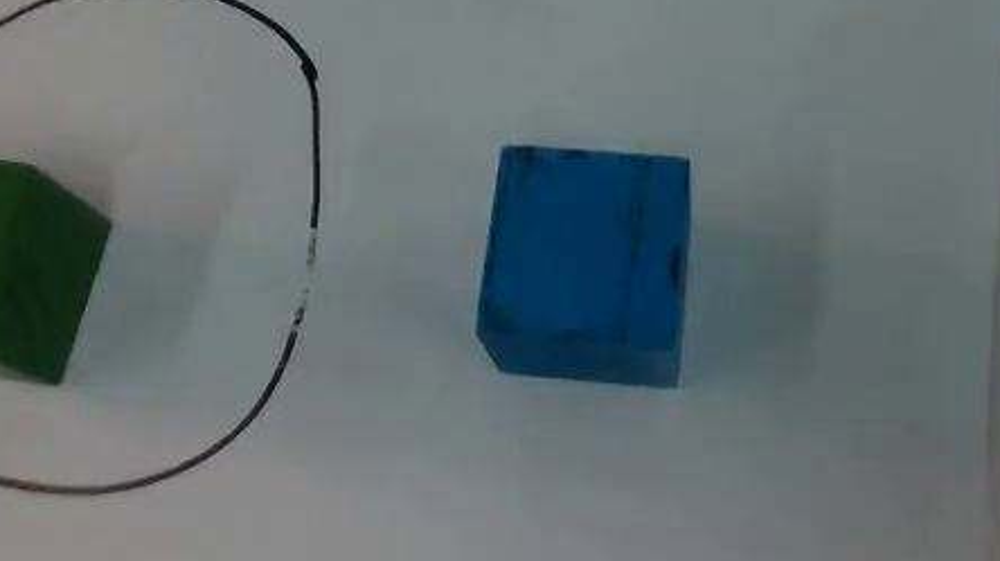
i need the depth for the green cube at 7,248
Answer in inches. About 14 inches.
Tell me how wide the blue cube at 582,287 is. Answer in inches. Roughly 2 inches.
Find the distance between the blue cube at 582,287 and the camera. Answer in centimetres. Approximately 33 centimetres.
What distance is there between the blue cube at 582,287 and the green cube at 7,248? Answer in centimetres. 14 centimetres or so.
